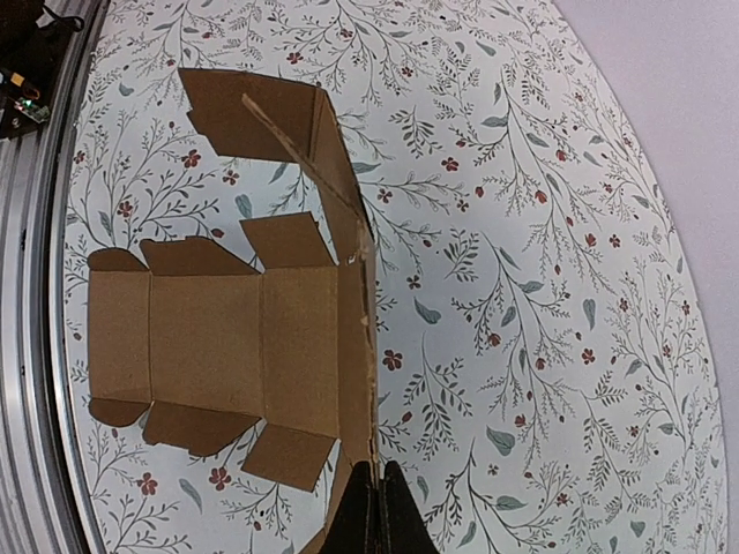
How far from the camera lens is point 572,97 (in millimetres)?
448

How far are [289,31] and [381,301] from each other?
1.088 feet

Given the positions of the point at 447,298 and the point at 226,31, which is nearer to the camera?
the point at 447,298

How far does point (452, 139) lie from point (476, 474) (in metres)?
0.322

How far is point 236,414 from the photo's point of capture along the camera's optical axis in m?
0.256

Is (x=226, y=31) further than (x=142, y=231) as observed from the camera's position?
Yes

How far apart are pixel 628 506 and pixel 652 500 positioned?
1.69 inches

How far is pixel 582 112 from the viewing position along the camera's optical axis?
0.443m

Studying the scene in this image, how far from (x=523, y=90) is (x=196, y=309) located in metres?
0.438

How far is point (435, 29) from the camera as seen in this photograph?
43.6 cm

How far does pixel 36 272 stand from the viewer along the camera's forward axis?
0.276 meters

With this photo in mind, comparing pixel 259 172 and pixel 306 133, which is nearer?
pixel 306 133

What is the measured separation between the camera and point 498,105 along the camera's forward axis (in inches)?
16.25

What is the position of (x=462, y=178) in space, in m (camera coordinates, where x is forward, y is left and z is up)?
(0.373, -0.090, 0.095)

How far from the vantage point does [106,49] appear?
1.150ft

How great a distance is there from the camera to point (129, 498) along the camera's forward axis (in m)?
0.242

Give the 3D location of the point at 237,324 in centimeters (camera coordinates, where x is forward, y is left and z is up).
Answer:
(26.3, 9.3, -3.5)
